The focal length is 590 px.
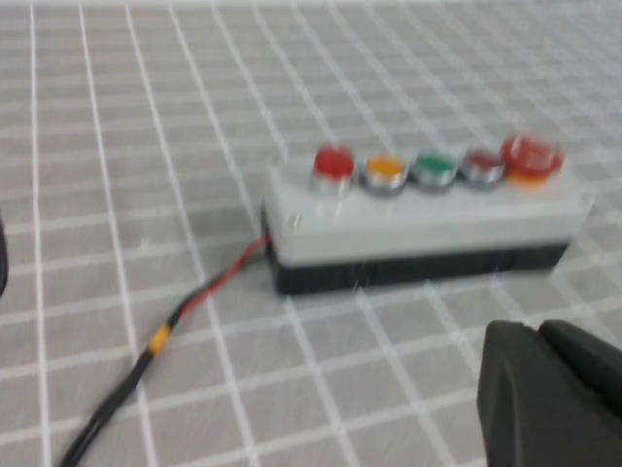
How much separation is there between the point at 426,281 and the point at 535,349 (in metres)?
0.29

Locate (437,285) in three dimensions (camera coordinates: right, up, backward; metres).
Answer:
(0.088, -0.029, -0.390)

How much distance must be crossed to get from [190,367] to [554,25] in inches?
24.16

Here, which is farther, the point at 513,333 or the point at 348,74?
the point at 348,74

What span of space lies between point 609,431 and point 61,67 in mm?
574

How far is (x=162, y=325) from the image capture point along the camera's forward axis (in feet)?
1.15

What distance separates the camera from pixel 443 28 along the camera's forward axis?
0.68 m

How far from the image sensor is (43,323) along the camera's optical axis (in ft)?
1.13

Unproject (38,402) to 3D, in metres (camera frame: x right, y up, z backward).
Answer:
(-0.138, -0.084, -0.309)

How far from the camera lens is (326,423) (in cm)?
31.3

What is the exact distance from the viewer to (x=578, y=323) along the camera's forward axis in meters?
0.38

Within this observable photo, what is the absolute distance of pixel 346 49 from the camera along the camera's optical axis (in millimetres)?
623

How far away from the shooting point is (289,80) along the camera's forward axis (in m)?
0.57

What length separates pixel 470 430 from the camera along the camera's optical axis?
1.040ft

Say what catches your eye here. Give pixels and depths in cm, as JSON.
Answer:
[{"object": "box", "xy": [418, 233], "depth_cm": 34.9}]

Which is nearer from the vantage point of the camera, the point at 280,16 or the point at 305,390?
the point at 305,390

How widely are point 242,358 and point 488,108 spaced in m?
0.36

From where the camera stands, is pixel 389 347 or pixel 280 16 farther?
pixel 280 16
